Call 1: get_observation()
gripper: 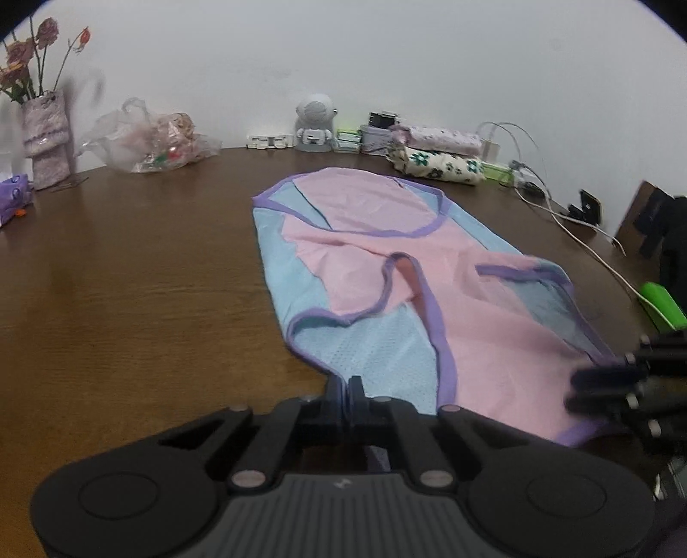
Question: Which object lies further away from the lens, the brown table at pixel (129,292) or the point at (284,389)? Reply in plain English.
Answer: The brown table at pixel (129,292) is the more distant one.

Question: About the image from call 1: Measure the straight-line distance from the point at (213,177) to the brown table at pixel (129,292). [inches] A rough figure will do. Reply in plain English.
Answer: That's roughly 12 in.

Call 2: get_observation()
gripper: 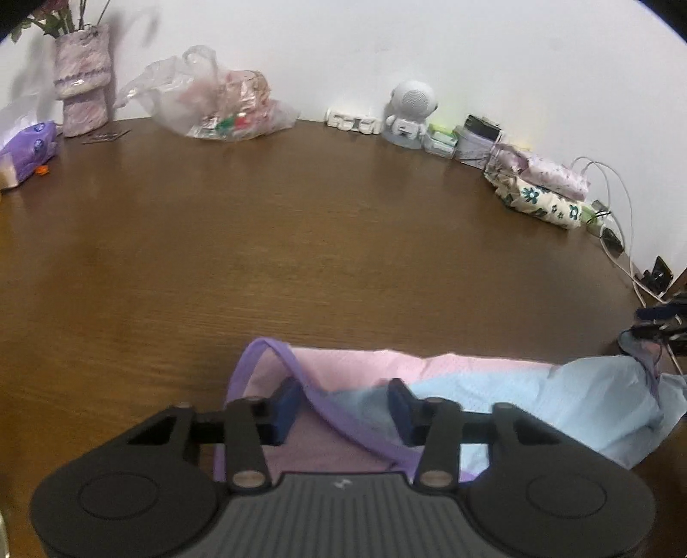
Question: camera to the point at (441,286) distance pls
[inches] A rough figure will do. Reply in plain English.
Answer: The camera is 11 in from the point at (441,286).

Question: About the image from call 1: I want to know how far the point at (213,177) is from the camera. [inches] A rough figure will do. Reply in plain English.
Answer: 18 in or so.

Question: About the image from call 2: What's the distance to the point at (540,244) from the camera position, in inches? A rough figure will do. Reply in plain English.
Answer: 15 in, roughly.

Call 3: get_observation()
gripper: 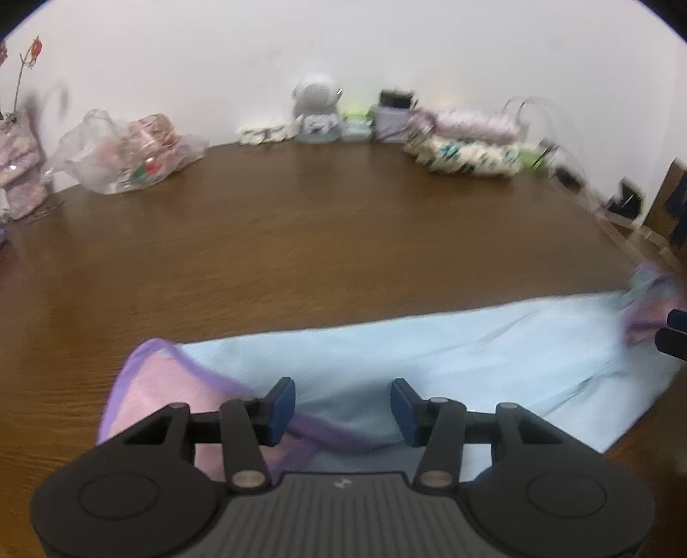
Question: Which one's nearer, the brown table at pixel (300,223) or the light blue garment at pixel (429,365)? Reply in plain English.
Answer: It looks like the light blue garment is nearer.

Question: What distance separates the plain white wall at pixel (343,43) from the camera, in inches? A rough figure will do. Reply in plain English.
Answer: I'd say 17 in.

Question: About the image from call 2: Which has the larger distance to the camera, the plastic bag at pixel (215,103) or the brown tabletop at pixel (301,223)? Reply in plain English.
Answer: The plastic bag is the more distant one.

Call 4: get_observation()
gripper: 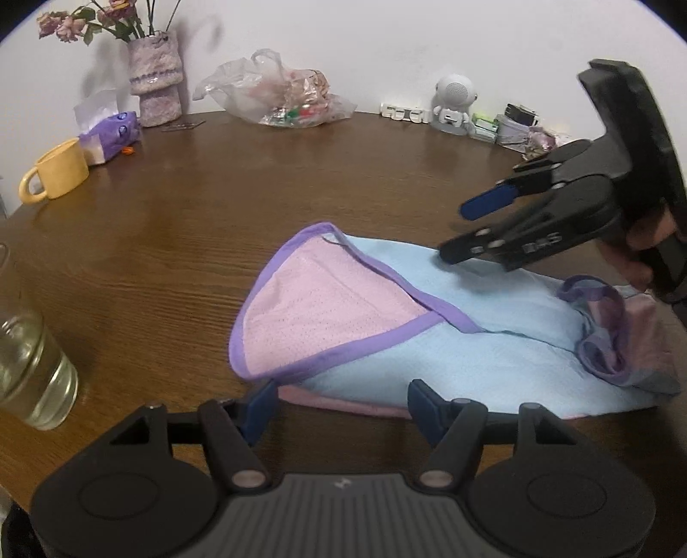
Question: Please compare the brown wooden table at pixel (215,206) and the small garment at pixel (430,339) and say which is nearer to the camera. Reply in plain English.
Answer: Looks like the small garment.

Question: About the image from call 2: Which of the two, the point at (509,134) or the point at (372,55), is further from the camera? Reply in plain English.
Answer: I think the point at (509,134).

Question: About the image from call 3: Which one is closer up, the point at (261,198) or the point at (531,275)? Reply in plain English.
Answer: The point at (531,275) is nearer the lens.

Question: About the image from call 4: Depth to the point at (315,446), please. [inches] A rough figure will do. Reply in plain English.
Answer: I'd estimate 6 in.

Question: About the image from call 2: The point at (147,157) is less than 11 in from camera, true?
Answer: no

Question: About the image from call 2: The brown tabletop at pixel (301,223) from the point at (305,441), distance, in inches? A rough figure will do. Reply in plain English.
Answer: ~8 in

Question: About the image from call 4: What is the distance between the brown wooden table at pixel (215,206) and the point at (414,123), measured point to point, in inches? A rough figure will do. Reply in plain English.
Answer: Roughly 19 in in a straight line.

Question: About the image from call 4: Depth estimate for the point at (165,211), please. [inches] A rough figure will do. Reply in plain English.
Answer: I'd estimate 12 in.

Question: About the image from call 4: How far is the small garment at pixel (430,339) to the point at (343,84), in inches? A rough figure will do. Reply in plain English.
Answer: That's roughly 25 in.

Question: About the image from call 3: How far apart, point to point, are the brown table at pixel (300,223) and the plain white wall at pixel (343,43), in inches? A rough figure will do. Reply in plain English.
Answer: 17 in or so.

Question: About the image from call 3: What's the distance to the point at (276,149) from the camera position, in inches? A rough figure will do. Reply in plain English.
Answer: I'd estimate 19 in.

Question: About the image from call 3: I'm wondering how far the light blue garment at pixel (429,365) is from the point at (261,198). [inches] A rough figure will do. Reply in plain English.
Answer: I get 11 in.

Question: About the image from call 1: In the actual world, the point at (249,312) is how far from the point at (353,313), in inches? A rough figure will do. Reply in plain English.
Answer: About 3 in, straight-line.

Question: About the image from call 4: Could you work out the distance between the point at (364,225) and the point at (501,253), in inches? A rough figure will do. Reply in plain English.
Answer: Roughly 6 in in a straight line.

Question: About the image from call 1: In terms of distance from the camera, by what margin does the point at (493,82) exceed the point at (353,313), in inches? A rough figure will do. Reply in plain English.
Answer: The point at (493,82) sits 16 in further back.

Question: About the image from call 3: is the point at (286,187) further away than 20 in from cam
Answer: no

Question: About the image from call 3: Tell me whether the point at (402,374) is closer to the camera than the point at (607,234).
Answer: yes

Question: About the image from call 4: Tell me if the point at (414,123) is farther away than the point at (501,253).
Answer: yes

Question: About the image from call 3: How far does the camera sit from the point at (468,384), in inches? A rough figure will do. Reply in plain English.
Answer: Looks like 7 in.

